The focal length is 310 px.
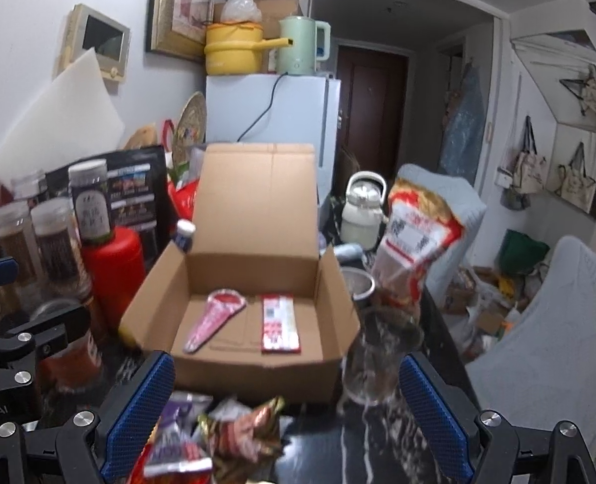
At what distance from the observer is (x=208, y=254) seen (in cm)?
51.8

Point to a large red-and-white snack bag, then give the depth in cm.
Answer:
(413, 234), 47.8 cm

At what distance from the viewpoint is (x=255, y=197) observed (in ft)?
1.870

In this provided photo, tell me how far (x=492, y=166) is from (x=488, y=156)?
0.079 m

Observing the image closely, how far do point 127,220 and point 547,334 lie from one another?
0.900m

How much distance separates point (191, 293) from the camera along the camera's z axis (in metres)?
0.544

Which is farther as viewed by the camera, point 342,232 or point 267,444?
point 342,232

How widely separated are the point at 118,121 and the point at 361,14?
104.10 inches

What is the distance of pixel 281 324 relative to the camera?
47.8 centimetres

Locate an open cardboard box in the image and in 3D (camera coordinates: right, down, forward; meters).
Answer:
(244,374), at (-0.060, 0.149, 0.319)

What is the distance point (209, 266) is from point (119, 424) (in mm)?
477

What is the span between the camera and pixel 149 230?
19.96 inches

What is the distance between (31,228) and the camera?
29.3 centimetres

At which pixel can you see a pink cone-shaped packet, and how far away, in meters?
[214,320], 0.475 meters

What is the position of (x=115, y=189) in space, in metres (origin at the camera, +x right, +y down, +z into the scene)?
(-0.310, -0.096, 0.454)

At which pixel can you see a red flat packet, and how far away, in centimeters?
(279,324), 47.8 centimeters

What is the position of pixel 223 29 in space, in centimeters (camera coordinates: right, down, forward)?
(-26.0, -78.2, 90.2)

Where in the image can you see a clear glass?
[380,349]

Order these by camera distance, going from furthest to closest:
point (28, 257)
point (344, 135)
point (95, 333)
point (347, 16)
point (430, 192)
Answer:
1. point (344, 135)
2. point (347, 16)
3. point (430, 192)
4. point (95, 333)
5. point (28, 257)

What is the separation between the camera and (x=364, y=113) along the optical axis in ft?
12.119

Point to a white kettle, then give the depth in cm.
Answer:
(360, 213), 72.7 cm

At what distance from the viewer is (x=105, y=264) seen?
380mm

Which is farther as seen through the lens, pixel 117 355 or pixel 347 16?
pixel 347 16
